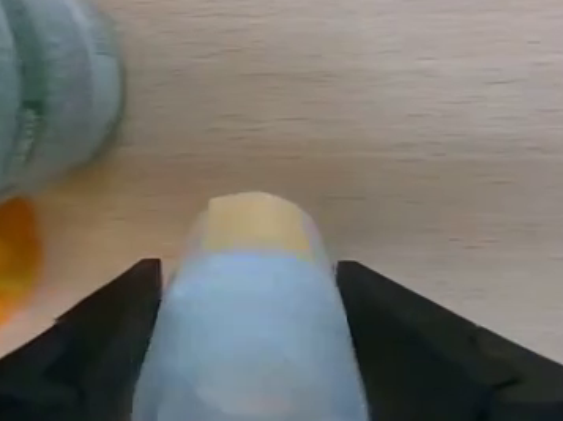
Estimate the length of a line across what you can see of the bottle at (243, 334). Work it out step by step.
Actual size ≈ 3.1 cm
Edge pixels: (153, 334), (349, 334)
Size in pixels = 349 − 153 = 196 px
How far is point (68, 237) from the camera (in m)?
0.14
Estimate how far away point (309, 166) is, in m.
0.12
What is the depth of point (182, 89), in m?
0.12
